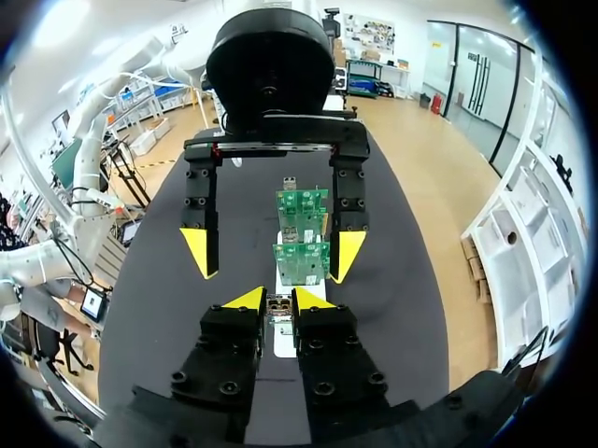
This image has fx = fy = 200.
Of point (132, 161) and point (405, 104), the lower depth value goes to point (132, 161).
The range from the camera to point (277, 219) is 0.40 metres.
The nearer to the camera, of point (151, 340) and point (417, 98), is point (151, 340).
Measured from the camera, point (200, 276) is 0.33 metres away.
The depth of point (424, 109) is 2.74 metres.
